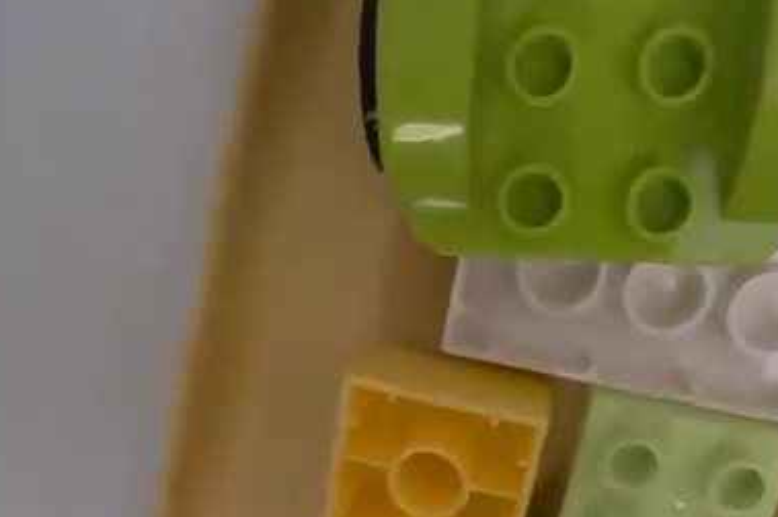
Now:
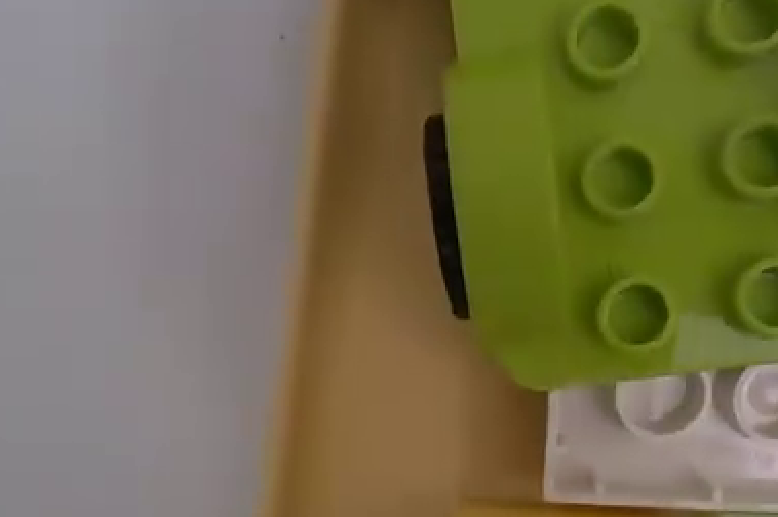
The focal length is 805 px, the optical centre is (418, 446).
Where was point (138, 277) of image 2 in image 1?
[99, 79]
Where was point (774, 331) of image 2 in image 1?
[654, 235]
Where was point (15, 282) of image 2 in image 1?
out of view
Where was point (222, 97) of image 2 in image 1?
out of view
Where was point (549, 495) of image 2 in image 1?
[445, 347]
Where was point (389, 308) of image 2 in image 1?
[332, 148]
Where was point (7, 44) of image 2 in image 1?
out of view
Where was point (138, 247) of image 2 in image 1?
[101, 48]
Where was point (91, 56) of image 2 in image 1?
out of view
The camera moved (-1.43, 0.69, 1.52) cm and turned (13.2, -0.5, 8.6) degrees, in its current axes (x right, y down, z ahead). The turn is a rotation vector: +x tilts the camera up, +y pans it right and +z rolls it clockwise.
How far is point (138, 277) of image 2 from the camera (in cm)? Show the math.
In image 1: (99, 79)
Lens distortion: small
With the camera's turn undone = (99, 79) rotated by (-13.2, 0.5, -8.6) degrees = (93, 331)
Parallax in y = 331 - 277 = 54 px
Pixels from centre = 331 - 446 = -115 px
Depth = (focal length * move down - pixels from centre * move ahead) / parallax = (805 * 0.69 - (-115) * 1.52) / 54 = (555.45 - (-174.8)) / 54 = 730.25 / 54 = 13.5 cm
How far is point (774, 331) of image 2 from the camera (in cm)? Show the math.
In image 1: (654, 235)
Lens distortion: small
With the camera's turn undone = (654, 235) rotated by (-13.2, 0.5, -8.6) degrees = (633, 392)
Parallax in x = 633 - 774 = -141 px
Pixels from centre = 633 - 418 = 215 px
Depth = (focal length * move right - pixels from centre * move ahead) / parallax = (805 * (-1.43) - 215 * 1.52) / (-141) = (-1151.15 - 326.8) / (-141) = -1477.95 / (-141) = 10.5 cm
